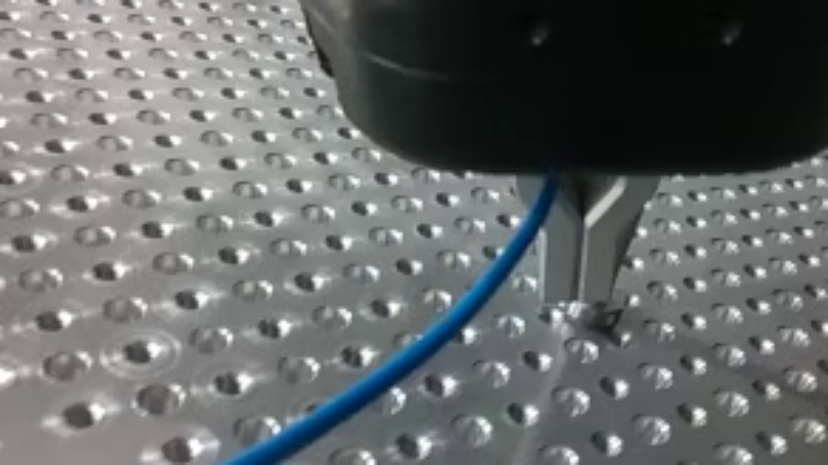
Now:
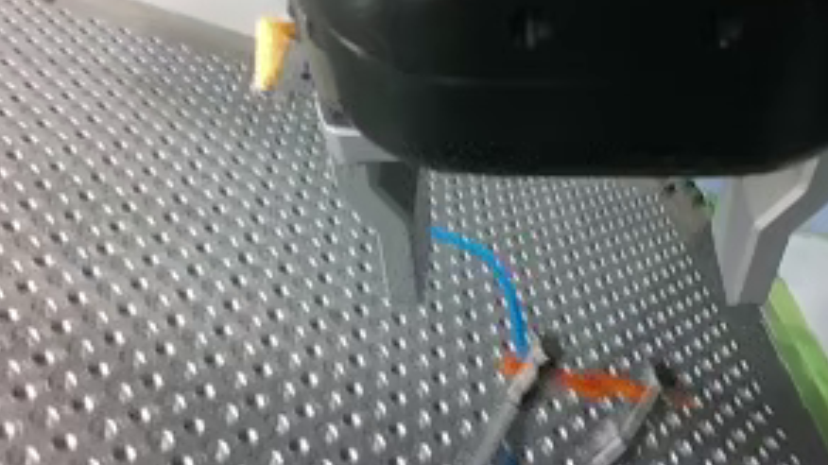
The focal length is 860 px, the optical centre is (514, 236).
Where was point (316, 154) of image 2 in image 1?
out of view
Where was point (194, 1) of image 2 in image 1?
out of view
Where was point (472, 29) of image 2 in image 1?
on the gripper
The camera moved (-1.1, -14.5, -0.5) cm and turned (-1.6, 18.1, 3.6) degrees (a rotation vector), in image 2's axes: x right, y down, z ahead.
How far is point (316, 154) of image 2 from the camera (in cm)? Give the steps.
Match in image 1: out of view, so can't triangulate
Depth ~ 55.7 cm
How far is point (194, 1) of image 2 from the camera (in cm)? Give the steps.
Match in image 1: out of view, so can't triangulate
Depth ~ 69.8 cm
